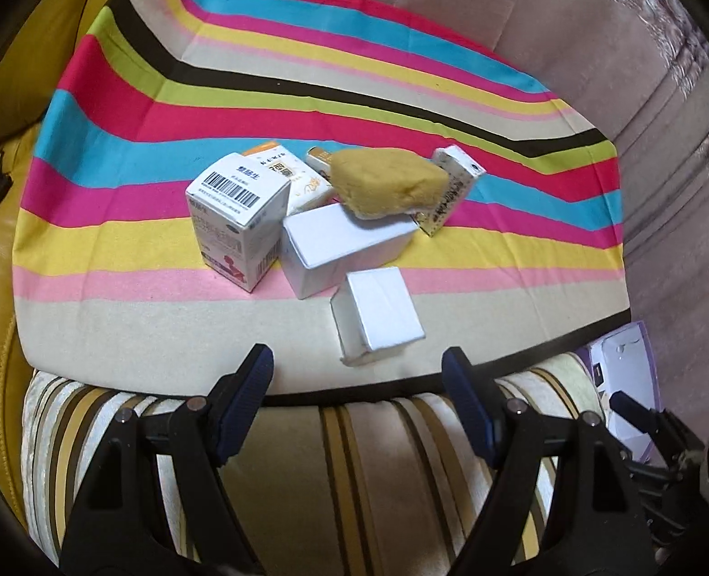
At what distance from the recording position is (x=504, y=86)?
0.450 meters

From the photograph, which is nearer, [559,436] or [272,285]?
[559,436]

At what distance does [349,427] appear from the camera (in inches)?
5.21

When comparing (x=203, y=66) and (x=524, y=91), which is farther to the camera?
(x=524, y=91)

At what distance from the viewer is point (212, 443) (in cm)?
6.3

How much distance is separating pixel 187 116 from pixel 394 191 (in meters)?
0.252

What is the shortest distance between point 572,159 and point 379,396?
0.571 meters

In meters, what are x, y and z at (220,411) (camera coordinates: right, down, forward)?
(-0.041, 0.038, 0.073)

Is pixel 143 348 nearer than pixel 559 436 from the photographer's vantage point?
No

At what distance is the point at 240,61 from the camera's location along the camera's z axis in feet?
0.888

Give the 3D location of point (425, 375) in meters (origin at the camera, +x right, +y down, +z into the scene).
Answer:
(0.046, 0.058, 0.175)

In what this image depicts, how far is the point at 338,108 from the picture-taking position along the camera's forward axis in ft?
0.979

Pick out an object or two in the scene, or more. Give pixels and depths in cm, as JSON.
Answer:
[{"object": "white box", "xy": [377, 315], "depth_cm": 14.1}]

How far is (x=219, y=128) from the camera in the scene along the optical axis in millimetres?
227

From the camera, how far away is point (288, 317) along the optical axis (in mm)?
168

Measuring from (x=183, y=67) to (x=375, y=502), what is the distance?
0.456 metres

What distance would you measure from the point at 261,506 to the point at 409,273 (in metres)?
0.179

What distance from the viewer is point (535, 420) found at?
0.062 meters
